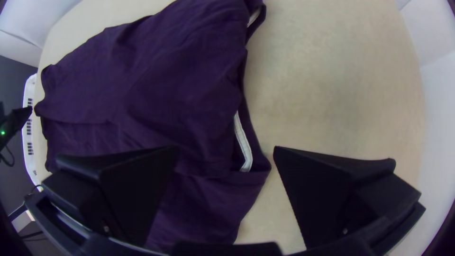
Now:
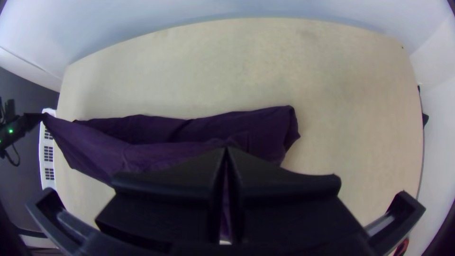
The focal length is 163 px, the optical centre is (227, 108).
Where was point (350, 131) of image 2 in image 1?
[331, 24]
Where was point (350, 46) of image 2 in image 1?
out of view
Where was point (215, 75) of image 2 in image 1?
out of view
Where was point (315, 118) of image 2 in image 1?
[286, 6]
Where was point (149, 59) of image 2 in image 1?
out of view
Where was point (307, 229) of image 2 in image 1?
on the gripper
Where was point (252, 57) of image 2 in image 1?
out of view
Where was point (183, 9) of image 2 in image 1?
out of view
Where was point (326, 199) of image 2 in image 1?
on the gripper
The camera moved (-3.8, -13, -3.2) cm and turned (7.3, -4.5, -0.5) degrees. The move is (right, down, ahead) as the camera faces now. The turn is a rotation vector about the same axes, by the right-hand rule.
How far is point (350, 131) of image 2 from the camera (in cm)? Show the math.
Same point in image 1: (331, 24)
Lens distortion: too large to triangulate
Estimated depth ≈ 20.4 cm
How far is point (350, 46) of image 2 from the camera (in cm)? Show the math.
Same point in image 1: out of view, so can't triangulate
Estimated depth ≈ 22.9 cm
